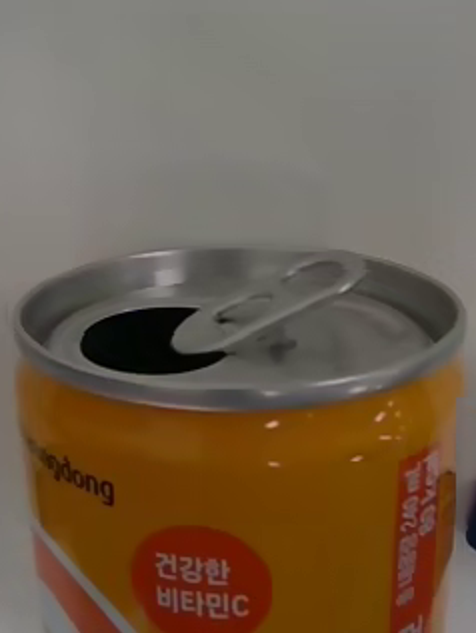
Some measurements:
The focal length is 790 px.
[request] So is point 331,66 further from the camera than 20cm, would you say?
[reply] No
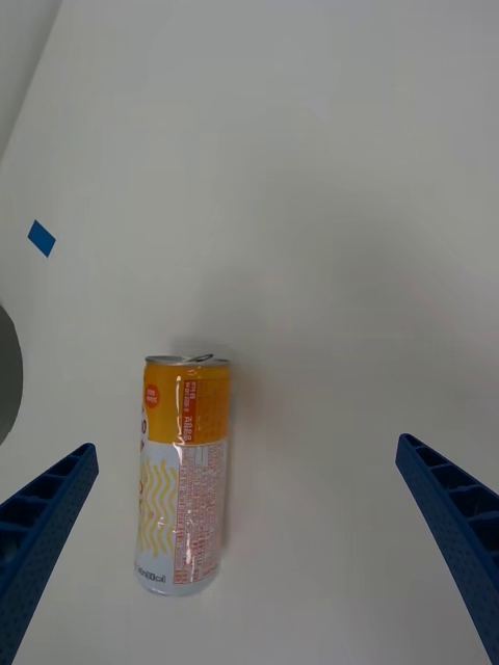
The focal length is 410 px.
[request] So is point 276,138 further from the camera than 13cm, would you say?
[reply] Yes
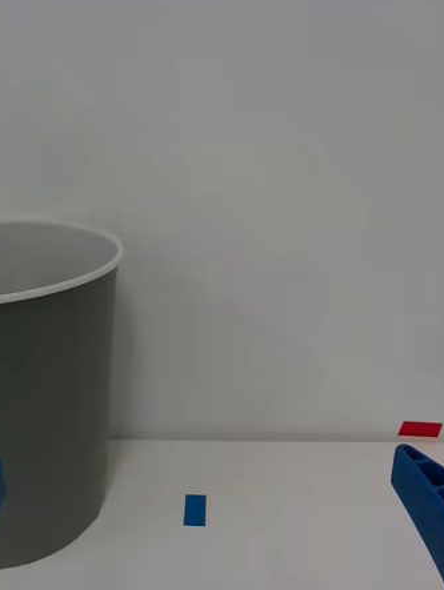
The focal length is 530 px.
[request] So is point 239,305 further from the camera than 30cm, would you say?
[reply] Yes
